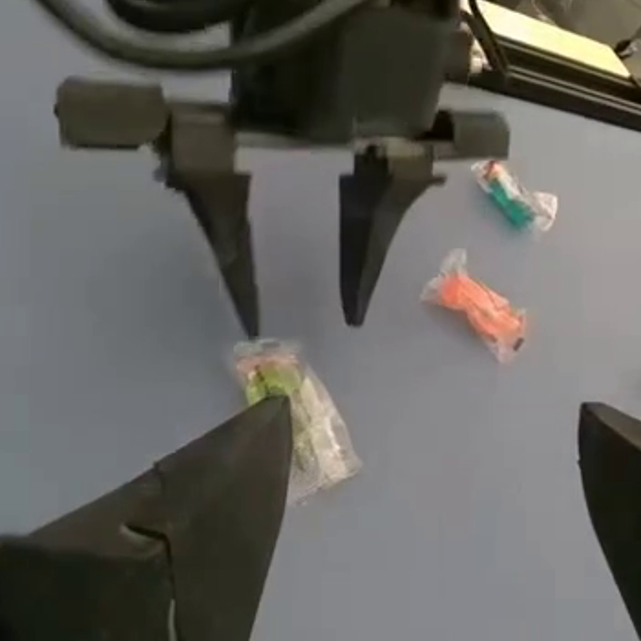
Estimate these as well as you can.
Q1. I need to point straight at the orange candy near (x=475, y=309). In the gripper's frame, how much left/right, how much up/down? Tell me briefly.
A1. Shift 4.0 cm right and 6.0 cm down.

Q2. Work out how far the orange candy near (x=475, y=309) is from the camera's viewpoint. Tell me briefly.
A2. Its depth is about 34.0 cm.

